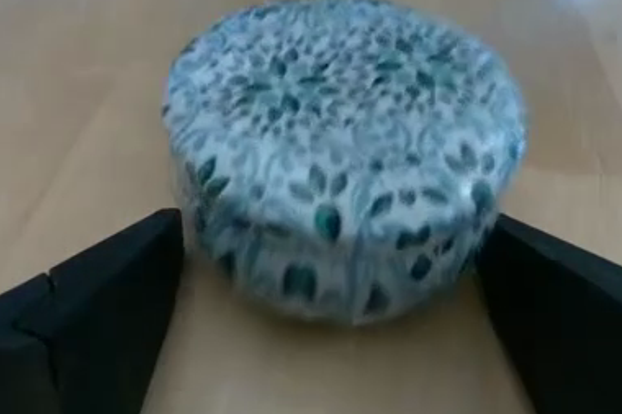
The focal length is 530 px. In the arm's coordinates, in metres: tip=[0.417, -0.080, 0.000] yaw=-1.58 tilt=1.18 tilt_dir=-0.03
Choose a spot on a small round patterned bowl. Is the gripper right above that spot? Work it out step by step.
Small round patterned bowl: at (342, 153)
Going straight down, the gripper lands at: (327, 233)
Gap right in the image ≈ -0.002 m
Gap up in the image ≈ -0.007 m, after correcting for the viewing angle (in raw pixels, the point is above the landing spot)
Image right, in the arm's axes = (cos(yaw), sin(yaw)) = (cos(-1.58), sin(-1.58)) = (-0.009, -1.000)
Image up, in the arm's axes = (-sin(yaw), cos(yaw)) = (1.000, -0.009)
Move = gap right × image right + gap up × image up = -0.002 × (-0.009, -1.000) + (-0.007) × (1.000, -0.009) = (-0.007, 0.002) m
Target = tip + move = (0.417, -0.080) + (-0.007, 0.002) = (0.410, -0.078) m
Length of the move = √((-0.007)² + 0.002²) = 0.007 m
Lined up (within 0.02 m)? 0.007 < 0.02, so yes
